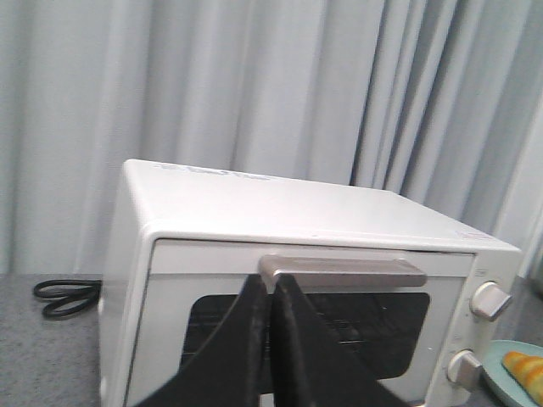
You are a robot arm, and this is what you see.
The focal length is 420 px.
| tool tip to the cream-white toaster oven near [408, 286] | 232 mm |
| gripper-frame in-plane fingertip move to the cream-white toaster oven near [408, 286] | right 106 mm, down 111 mm |
